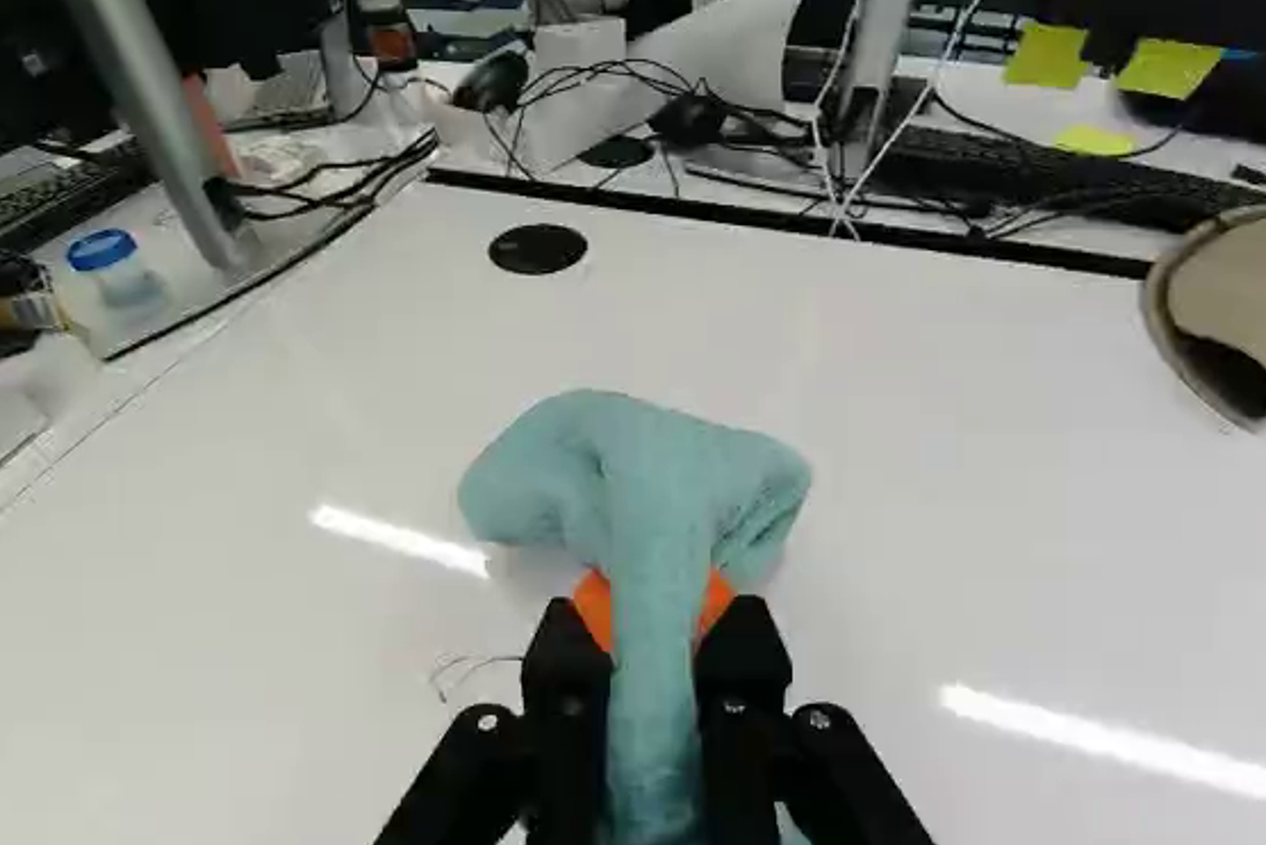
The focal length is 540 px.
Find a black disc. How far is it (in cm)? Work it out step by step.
Position in the image: (538, 249)
Edges: (488, 249), (586, 249)
Apparent size = 586 - 488 = 98 px
Physical size ≈ 8.8 cm
Depth = focal length · physical size / apparent size = 540 · 8.8 / 98 = 48.5 cm
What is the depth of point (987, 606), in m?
0.274
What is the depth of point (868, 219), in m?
0.517
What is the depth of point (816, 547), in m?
0.295
